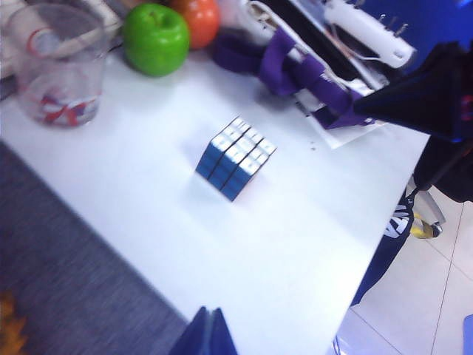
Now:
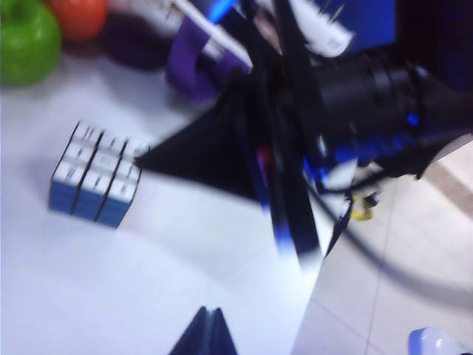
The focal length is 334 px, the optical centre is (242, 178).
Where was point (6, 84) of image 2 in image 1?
[148, 74]
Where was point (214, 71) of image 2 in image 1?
[296, 71]
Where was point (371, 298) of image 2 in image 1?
[431, 328]
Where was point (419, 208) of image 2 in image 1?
out of view
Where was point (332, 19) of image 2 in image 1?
[395, 35]
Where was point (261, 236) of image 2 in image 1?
[330, 205]
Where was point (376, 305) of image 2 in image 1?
[436, 336]
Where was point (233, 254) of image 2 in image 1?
[307, 214]
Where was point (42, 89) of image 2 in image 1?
[171, 80]
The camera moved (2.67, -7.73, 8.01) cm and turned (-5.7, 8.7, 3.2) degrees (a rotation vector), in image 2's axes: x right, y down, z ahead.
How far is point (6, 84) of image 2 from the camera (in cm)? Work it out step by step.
Match in image 1: (148, 74)
Lens distortion: small
Without the rotation = (148, 74) rotated by (5.7, -8.7, -3.2) degrees = (78, 36)
Shift in x = 78 - 6 = 72 px
Pixels from centre = 78 - 242 = -164 px
Depth = (focal length · move right - pixels from centre · move ahead) / shift = (334 · 2.67 - (-164) · 8.01) / 72 = (891.78 - (-1313.64)) / 72 = 2205.42 / 72 = 30.6 cm
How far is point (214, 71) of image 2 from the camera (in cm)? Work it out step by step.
Match in image 1: (296, 71)
Lens distortion: small
Without the rotation = (296, 71) rotated by (5.7, -8.7, -3.2) degrees = (239, 33)
Shift in y = 33 - 71 = -38 px
Pixels from centre = 33 - 178 = -145 px
Depth = (focal length · move down - pixels from centre · move ahead) / shift = (334 · (-7.73) - (-145) · 8.01) / (-38) = (-2581.82 - (-1161.45)) / (-38) = -1420.37 / (-38) = 37.4 cm
